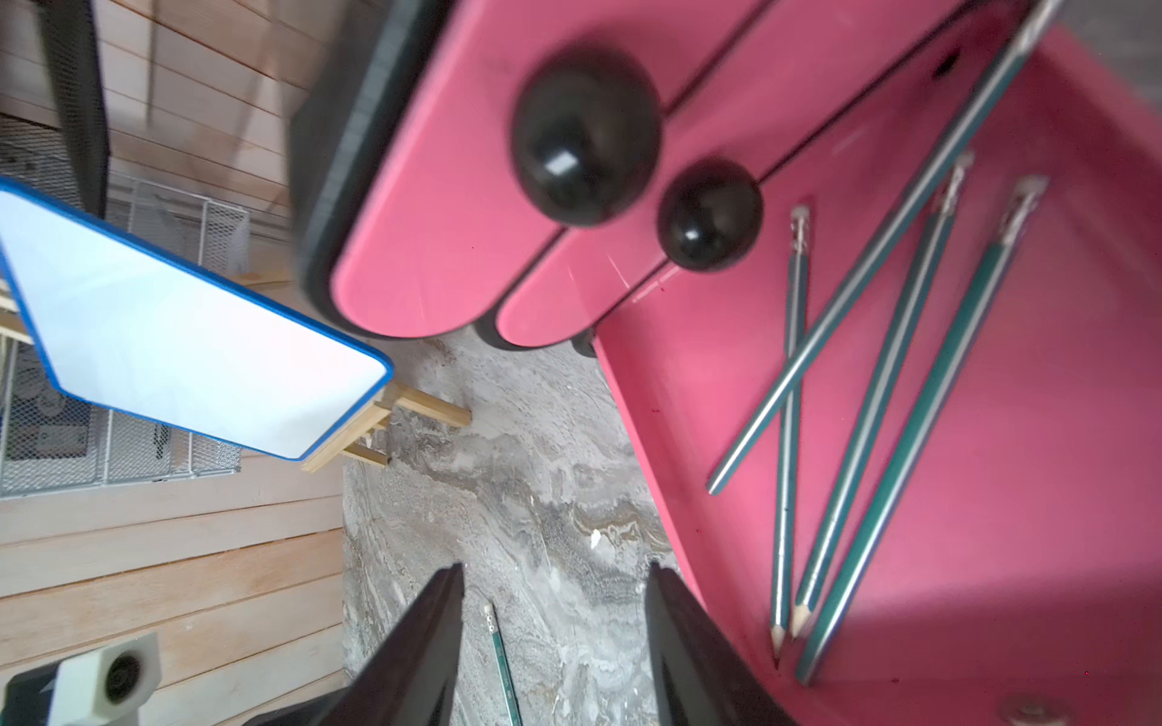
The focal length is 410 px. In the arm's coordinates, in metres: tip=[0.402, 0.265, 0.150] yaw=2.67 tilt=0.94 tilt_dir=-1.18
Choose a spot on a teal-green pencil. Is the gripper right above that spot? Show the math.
Teal-green pencil: pixel (1030, 187)
Spot straight below the gripper: (765, 500)
Gap right in the image ≈ 0.085 m
Gap up in the image ≈ 0.103 m
Image right, in the arm's axes = (cos(yaw), sin(yaw)) = (cos(2.67), sin(2.67)) = (-0.891, 0.454)
Image up, in the arm's axes = (-sin(yaw), cos(yaw)) = (-0.454, -0.891)
Move = gap right × image right + gap up × image up = 0.085 × (-0.891, 0.454) + 0.103 × (-0.454, -0.891) = (-0.122, -0.053) m
Target = tip + move = (0.402, 0.265) + (-0.122, -0.053) = (0.280, 0.212) m
Distance to move = √((-0.122)² + (-0.053)²) = 0.133 m
Lined up (within 0.02 m)? 0.133 ≥ 0.02, so no
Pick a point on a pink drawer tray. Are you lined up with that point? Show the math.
Pink drawer tray: pixel (1011, 596)
Spot straight below the gripper: (765, 500)
Gap right in the image ≈ 0.073 m
Gap up in the image ≈ -0.018 m
Image right, in the arm's axes = (cos(yaw), sin(yaw)) = (cos(2.67), sin(2.67)) = (-0.891, 0.454)
Image up, in the arm's axes = (-sin(yaw), cos(yaw)) = (-0.454, -0.891)
Move = gap right × image right + gap up × image up = 0.073 × (-0.891, 0.454) + (-0.018) × (-0.454, -0.891) = (-0.057, 0.049) m
Target = tip + move = (0.402, 0.265) + (-0.057, 0.049) = (0.345, 0.314) m
Distance to move = √((-0.057)² + 0.049²) = 0.075 m
Lined up (within 0.02 m)? 0.075 ≥ 0.02, so no
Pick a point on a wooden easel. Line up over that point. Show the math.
Wooden easel: pixel (397, 394)
Spot straight below the gripper: (765, 500)
Gap right in the image ≈ -0.253 m
Gap up in the image ≈ 0.043 m
Image right, in the arm's axes = (cos(yaw), sin(yaw)) = (cos(2.67), sin(2.67)) = (-0.891, 0.454)
Image up, in the arm's axes = (-sin(yaw), cos(yaw)) = (-0.454, -0.891)
Move = gap right × image right + gap up × image up = -0.253 × (-0.891, 0.454) + 0.043 × (-0.454, -0.891) = (0.206, -0.153) m
Target = tip + move = (0.402, 0.265) + (0.206, -0.153) = (0.608, 0.112) m
Distance to move = √(0.206² + (-0.153)²) = 0.257 m
Lined up before moving (within 0.02 m)? 0.257 ≥ 0.02, so no
